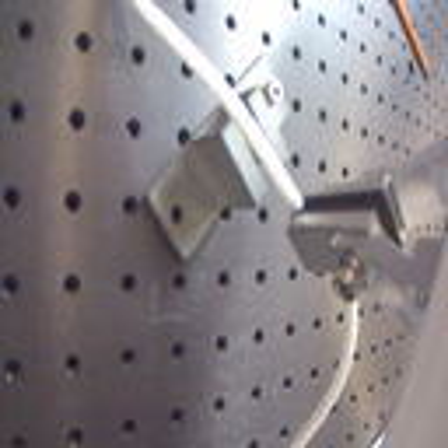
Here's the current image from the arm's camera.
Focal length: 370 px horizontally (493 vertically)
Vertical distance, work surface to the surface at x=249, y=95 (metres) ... 0.025
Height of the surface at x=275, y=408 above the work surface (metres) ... 0.000
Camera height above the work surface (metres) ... 0.144
